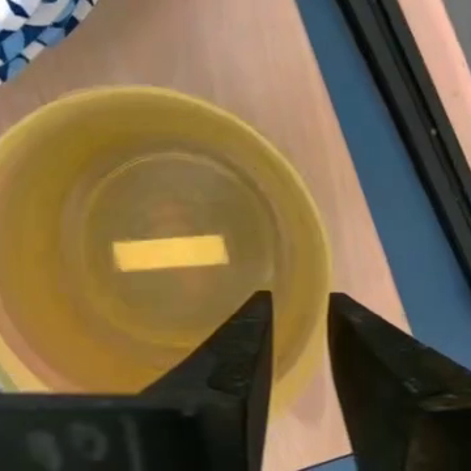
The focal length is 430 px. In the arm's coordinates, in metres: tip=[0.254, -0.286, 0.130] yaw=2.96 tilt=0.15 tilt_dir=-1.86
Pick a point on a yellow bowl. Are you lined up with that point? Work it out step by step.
Yellow bowl: at (139, 213)
Going straight down, the gripper lands at: (285, 260)
Offset right in the image ≈ -0.053 m
Offset up in the image ≈ 0.017 m
Image right, in the arm's axes = (cos(yaw), sin(yaw)) = (cos(2.96), sin(2.96)) = (-0.984, 0.181)
Image up, in the arm's axes = (-sin(yaw), cos(yaw)) = (-0.181, -0.984)
Move = offset right × image right + offset up × image up = -0.053 × (-0.984, 0.181) + 0.017 × (-0.181, -0.984) = (0.049, -0.026) m
Target = tip + move = (0.254, -0.286) + (0.049, -0.026) = (0.303, -0.312) m
Length of the move = √(0.049² + (-0.026)²) = 0.055 m
Lined up (within 0.02 m)? 0.055 ≥ 0.02, so no
